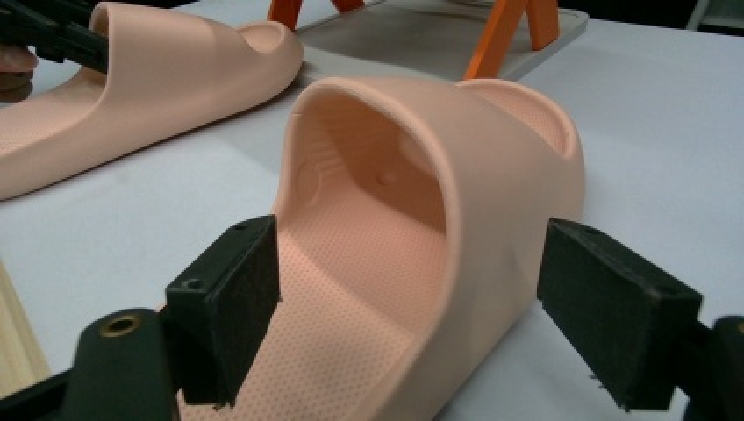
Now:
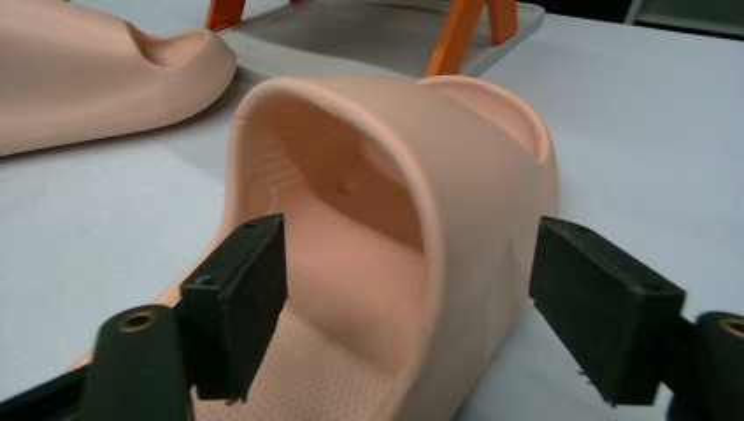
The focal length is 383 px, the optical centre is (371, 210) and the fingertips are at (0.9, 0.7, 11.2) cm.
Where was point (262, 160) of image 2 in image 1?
[312, 150]
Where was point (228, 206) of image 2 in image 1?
[282, 188]
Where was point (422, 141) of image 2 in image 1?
[453, 138]
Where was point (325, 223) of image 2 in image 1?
[362, 211]
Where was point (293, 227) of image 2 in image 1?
[334, 213]
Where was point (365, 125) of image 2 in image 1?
[404, 122]
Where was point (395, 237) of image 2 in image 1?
[425, 226]
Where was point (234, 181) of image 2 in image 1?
[287, 168]
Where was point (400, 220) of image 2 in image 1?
[430, 211]
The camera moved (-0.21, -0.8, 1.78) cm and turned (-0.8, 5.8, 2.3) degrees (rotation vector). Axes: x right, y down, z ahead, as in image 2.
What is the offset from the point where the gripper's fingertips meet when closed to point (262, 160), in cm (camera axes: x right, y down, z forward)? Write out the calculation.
Match in image 1: (312, 150)
Lens distortion: small
With the camera's turn undone = (312, 150) rotated by (0.8, -5.8, -2.3) degrees = (269, 146)
Disparity in y = 146 - 160 = -14 px
Pixels from centre = 146 - 210 = -64 px
Depth = (focal length × move down - pixels from centre × move ahead) / disparity = (383 × (-0.8) - (-64) × 1.78) / (-14) = (-306.4 - (-113.92)) / (-14) = -192.48 / (-14) = 13.7 cm
Right of the camera = (x - centre x) × depth / focal length = (262 - 371) × 13.7 / 383 = -3.9 cm
Down from the camera = (y - centre y) × depth / focal length = (160 - 210) × 13.7 / 383 = -1.8 cm
From the fingertips = (right, down, depth) - fingertips = (-3.9, -1.8, 13.7) - (0.9, 0.7, 11.2) = (-4.8, -2.5, 2.5) cm
Is that point where the fingertips would close? no
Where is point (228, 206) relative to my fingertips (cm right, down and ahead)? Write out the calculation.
Match in image 1: (282, 188)
Lens distortion: small
With the camera's turn undone = (282, 188) rotated by (0.8, -5.8, -2.3) degrees = (239, 186)
Disparity in y = 186 - 206 = -20 px
Pixels from centre = 186 - 210 = -24 px
Depth = (focal length × move down - pixels from centre × move ahead) / disparity = (383 × (-0.8) - (-24) × 1.78) / (-20) = (-306.4 - (-42.72)) / (-20) = -263.68 / (-20) = 13.2 cm
Right of the camera = (x - centre x) × depth / focal length = (228 - 371) × 13.2 / 383 = -4.9 cm
Down from the camera = (y - centre y) × depth / focal length = (206 - 210) × 13.2 / 383 = -0.1 cm
From the fingertips = (right, down, depth) - fingertips = (-4.9, -0.1, 13.2) - (0.9, 0.7, 11.2) = (-5.8, -0.8, 2.0) cm
Is that point where the fingertips would close? no
